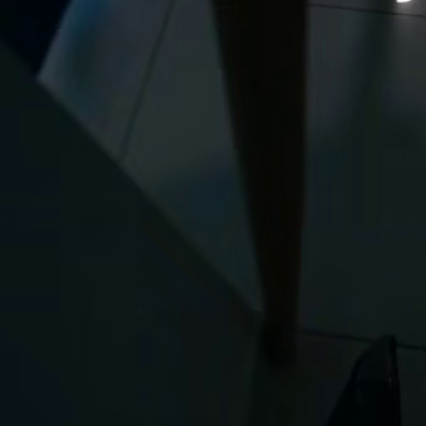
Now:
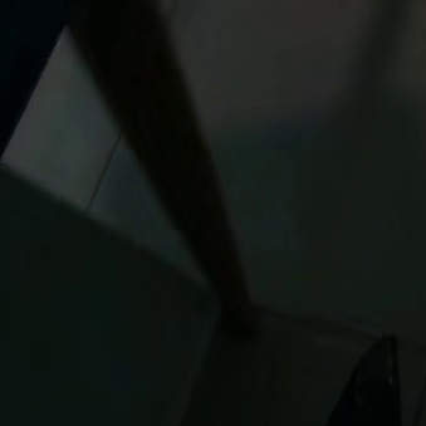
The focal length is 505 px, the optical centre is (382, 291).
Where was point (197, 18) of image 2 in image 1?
[184, 49]
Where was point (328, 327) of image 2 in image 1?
[364, 339]
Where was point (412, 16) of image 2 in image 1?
[398, 36]
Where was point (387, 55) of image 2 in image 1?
[380, 73]
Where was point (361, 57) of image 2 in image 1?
[354, 76]
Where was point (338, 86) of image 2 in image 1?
[336, 105]
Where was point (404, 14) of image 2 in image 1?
[389, 34]
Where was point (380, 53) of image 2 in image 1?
[372, 72]
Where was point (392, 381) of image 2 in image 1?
on the gripper
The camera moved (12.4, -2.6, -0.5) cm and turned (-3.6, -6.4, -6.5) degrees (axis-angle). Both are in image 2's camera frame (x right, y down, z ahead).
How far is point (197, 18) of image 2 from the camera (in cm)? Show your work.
Match in image 1: (184, 49)
Lens distortion: too large to triangulate
Depth: about 83.4 cm
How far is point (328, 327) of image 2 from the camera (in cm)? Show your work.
Match in image 1: (364, 339)
Lens distortion: small
Corrected for the turn = (364, 339) rotated by (3.6, 6.4, 6.5) degrees = (417, 308)
Shift in x = 417 - 328 = 89 px
Pixels from centre = 417 - 382 = 35 px
Depth = (focal length * move right - pixels from centre * move ahead) / shift = (505 * 12.4 - 35 * (-0.5)) / 89 = (6262 - (-17.5)) / 89 = 6279.5 / 89 = 70.6 cm
